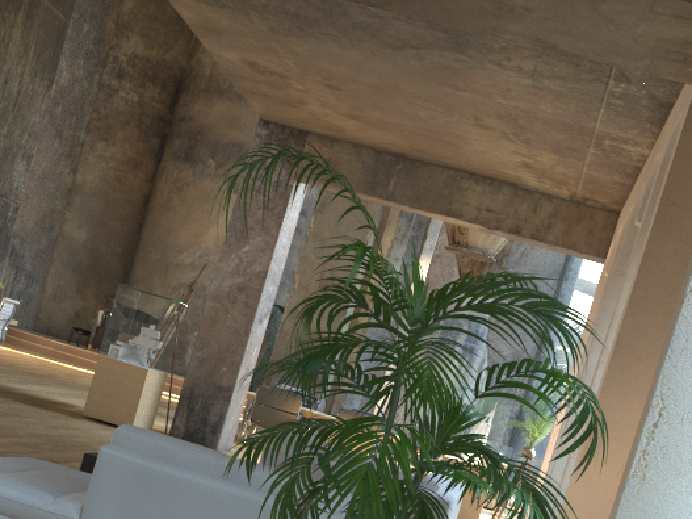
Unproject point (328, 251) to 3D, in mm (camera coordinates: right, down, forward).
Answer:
(-305, -116, 20653)

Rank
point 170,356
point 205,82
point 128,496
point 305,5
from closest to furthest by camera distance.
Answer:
point 128,496 → point 305,5 → point 205,82 → point 170,356

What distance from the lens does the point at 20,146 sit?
694cm

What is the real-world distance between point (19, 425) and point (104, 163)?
63.8ft

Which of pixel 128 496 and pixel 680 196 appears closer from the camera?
pixel 128 496

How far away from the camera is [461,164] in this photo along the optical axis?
13.1 metres

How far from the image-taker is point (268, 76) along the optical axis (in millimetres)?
11830

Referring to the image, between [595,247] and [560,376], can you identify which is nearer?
[560,376]

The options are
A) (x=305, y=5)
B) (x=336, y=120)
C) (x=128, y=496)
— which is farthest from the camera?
(x=336, y=120)

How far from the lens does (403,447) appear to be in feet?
10.6

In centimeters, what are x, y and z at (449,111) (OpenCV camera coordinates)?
(95, -133, 1107)

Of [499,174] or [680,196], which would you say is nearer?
[680,196]

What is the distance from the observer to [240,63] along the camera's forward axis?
1165cm

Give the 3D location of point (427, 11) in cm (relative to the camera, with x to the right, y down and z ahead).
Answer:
(45, -135, 676)

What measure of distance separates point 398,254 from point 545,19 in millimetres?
13394

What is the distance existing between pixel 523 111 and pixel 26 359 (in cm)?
1344

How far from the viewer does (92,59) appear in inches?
1110

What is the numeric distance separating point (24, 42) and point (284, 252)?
757 cm

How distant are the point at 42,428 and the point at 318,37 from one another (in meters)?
4.19

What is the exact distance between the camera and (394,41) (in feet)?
31.3

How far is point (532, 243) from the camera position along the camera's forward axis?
44.1 feet

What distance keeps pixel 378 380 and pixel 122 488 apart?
120 centimetres

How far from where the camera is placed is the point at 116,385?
12696 millimetres
